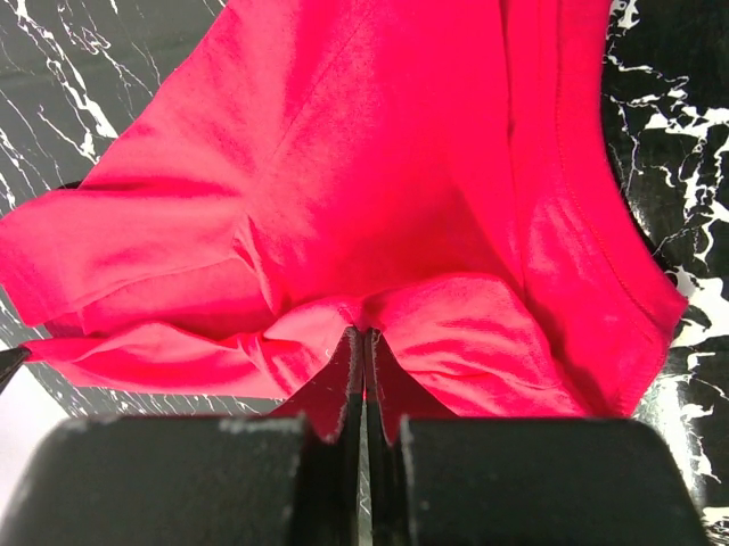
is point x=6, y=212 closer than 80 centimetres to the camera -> yes
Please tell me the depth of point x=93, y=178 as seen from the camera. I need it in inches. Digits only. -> 12.5
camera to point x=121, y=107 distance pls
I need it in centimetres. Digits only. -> 27.9
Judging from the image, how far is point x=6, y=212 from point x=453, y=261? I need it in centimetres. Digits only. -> 44.4
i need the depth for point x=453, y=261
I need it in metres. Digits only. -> 0.229
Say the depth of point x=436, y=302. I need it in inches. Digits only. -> 9.1
